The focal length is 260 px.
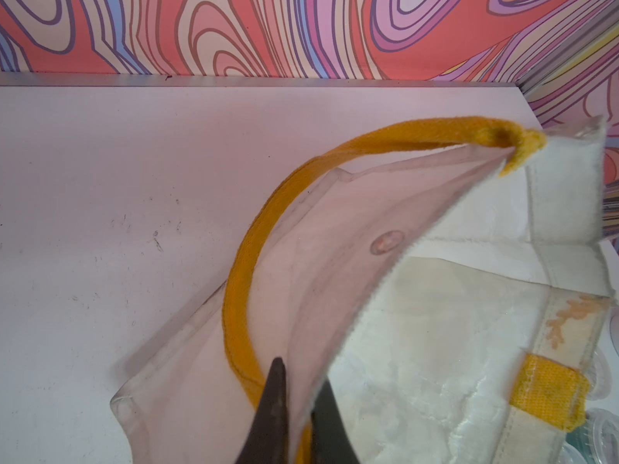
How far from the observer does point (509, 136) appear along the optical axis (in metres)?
0.108

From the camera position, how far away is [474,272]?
0.262 meters

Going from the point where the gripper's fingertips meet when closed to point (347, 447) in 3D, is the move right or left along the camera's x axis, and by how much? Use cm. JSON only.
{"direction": "right", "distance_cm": 1.6}

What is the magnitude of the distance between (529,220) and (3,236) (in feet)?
1.528

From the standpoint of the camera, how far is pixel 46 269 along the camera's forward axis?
23.7 centimetres

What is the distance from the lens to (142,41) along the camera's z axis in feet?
1.065

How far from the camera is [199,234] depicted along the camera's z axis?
29.8 cm

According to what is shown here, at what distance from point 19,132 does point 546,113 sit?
1.008m

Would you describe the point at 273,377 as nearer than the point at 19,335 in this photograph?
Yes

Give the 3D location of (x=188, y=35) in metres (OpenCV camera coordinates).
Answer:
(-0.167, -0.253, 0.339)

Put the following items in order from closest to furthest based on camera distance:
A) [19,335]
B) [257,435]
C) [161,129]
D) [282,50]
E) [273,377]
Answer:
[257,435]
[273,377]
[19,335]
[161,129]
[282,50]

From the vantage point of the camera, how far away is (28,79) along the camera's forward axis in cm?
29.7

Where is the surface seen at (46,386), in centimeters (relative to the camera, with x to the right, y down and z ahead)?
(-23.4, 12.9, 21.3)

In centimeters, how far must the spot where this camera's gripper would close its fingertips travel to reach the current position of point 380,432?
19.8

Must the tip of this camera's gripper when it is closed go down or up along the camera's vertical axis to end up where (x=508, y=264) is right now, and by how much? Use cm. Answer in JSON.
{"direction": "up", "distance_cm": 2.3}

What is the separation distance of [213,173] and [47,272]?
0.644ft

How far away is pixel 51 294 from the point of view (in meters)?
0.233

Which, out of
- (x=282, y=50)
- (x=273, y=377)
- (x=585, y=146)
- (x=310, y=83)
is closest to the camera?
(x=273, y=377)

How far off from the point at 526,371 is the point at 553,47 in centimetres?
73.8

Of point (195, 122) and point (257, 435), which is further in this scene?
point (195, 122)

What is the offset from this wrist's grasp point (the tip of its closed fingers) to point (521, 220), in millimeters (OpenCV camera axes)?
(164, -57, 110)

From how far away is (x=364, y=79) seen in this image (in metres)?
0.502

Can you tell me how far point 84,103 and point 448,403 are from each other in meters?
0.508

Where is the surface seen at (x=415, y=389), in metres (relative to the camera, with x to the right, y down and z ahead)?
(0.098, 0.139, 0.256)

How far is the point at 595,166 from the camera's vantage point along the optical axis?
0.598 ft

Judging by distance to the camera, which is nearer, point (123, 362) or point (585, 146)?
point (585, 146)

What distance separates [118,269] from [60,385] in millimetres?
103
